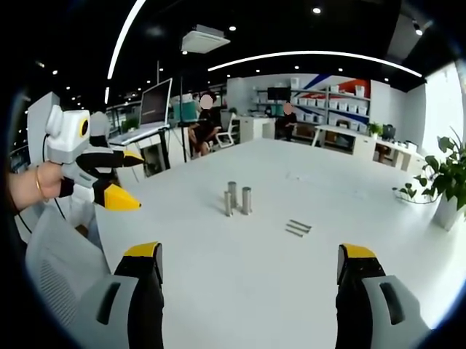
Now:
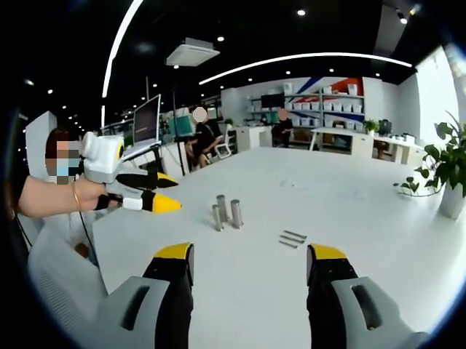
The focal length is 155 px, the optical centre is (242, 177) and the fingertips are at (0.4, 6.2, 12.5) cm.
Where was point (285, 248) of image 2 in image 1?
[291, 236]
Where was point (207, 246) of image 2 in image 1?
[216, 231]
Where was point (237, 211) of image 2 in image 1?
[247, 199]
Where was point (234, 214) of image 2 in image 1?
[244, 201]
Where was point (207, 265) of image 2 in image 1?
[217, 249]
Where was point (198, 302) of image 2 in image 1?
[207, 288]
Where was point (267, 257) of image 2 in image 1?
[275, 244]
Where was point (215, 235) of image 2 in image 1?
[224, 221]
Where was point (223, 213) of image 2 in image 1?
[233, 199]
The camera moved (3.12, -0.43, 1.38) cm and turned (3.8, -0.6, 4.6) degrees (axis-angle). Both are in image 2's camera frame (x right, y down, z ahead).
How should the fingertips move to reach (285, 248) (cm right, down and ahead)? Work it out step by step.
Match in image 1: (291, 236)
Lens distortion: too large to triangulate
Estimated depth ≈ 26.5 cm
Right of the camera ≈ 8.1 cm
Down from the camera ≈ 13.5 cm
Offset = (right, down, depth) - fingertips = (8.1, 13.5, 26.5) - (0.4, 6.2, 12.5) = (7.7, 7.3, 14.0) cm
Would the fingertips close on that exact spot? no
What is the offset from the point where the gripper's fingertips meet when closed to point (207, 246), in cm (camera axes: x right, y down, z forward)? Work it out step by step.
Match in image 1: (216, 231)
Lens distortion: too large to triangulate
Estimated depth ≈ 28.5 cm
Right of the camera ≈ -7.0 cm
Down from the camera ≈ 14.0 cm
Offset = (right, down, depth) - fingertips = (-7.0, 14.0, 28.5) - (0.4, 6.2, 12.5) = (-7.4, 7.8, 16.0) cm
Would the fingertips close on that exact spot? no
